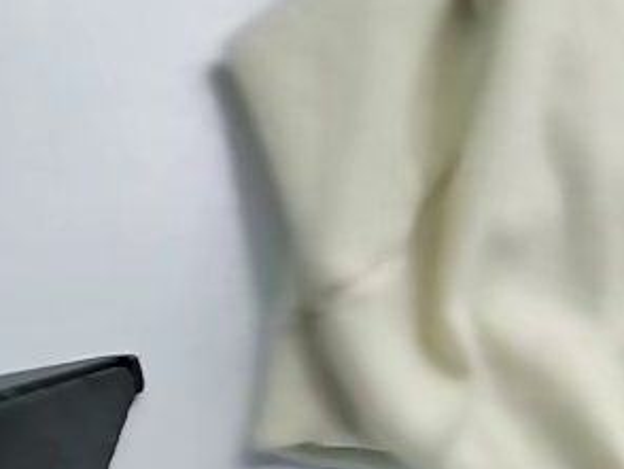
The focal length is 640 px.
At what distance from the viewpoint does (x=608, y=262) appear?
0.445 feet

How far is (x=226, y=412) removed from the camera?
0.115m

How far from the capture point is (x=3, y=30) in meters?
0.122

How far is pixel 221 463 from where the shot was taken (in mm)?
114

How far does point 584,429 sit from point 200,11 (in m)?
0.107

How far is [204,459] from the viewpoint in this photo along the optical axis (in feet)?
0.371

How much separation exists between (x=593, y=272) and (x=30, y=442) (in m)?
0.109

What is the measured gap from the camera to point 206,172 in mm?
123

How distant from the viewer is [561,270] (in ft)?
0.426

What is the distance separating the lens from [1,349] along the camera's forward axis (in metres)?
0.110

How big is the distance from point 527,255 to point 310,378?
50 mm

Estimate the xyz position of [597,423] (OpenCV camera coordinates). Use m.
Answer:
(0.057, 0.038, 0.120)

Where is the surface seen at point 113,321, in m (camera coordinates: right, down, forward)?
(-0.032, 0.015, 0.114)

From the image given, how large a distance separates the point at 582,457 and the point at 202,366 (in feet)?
0.252

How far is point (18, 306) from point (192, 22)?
0.057 meters

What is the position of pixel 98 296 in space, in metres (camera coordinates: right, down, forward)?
(-0.034, 0.011, 0.115)

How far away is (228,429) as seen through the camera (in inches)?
4.53
